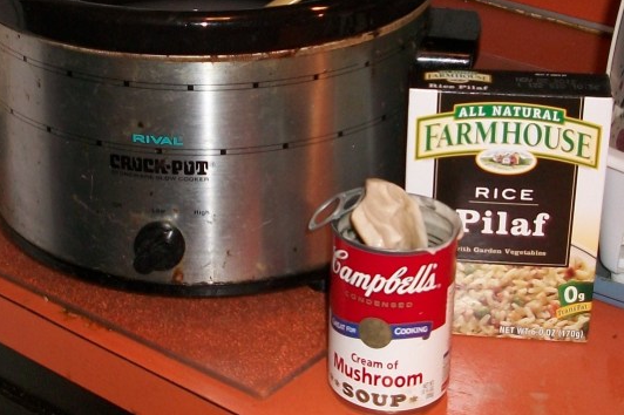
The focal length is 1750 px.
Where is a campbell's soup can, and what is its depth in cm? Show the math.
Position in the image: (392, 315)
Endpoints: (378, 409), (413, 196)
Size in the image = sqrt((413 - 378)^2 + (409 - 196)^2) = 216 px
True size: about 12.9 cm
Distance = focal length * true size / size in the image = 1750 * 12.9 / 216 = 104.5 cm
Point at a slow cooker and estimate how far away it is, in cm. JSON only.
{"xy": [190, 70], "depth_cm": 107.3}
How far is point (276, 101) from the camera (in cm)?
108.9
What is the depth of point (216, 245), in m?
1.13
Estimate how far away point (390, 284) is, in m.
1.03
